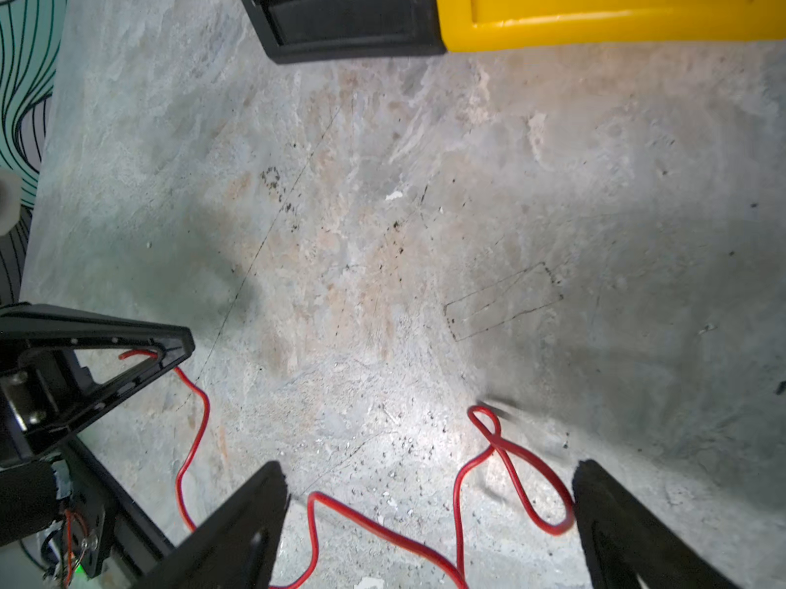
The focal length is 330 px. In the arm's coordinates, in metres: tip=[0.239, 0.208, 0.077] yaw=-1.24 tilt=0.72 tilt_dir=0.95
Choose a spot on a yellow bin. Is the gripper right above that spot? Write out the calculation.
Yellow bin: pixel (480, 25)
Going straight down, the gripper lands at: (491, 417)
Offset right in the picture ≈ 0.009 m (as if seen from straight overhead; perspective puts the point's pixel left of the landing spot)
Offset up in the picture ≈ 0.155 m
Picture right, in the arm's axes = (cos(yaw), sin(yaw)) = (cos(-1.24), sin(-1.24)) = (0.325, -0.946)
Picture up, in the arm's axes = (-sin(yaw), cos(yaw)) = (0.946, 0.325)
Move = offset right × picture right + offset up × picture up = 0.009 × (0.325, -0.946) + 0.155 × (0.946, 0.325) = (0.150, 0.042) m
Target = tip + move = (0.239, 0.208) + (0.150, 0.042) = (0.389, 0.250) m
Length of the move = √(0.150² + 0.042²) = 0.156 m
Lined up (within 0.02 m)? 0.156 ≥ 0.02, so no
